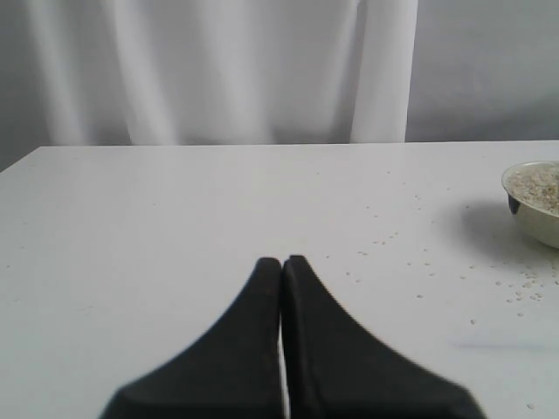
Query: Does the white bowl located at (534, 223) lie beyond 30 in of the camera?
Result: no
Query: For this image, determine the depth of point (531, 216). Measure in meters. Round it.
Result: 0.39 m.
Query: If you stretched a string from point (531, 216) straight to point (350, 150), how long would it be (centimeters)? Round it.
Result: About 30 cm, straight-line.
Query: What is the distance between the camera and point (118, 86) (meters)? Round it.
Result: The camera is 0.66 m from point (118, 86).
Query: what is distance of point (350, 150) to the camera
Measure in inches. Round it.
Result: Depth: 26 in.
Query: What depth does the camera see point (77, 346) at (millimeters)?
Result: Depth: 315 mm.
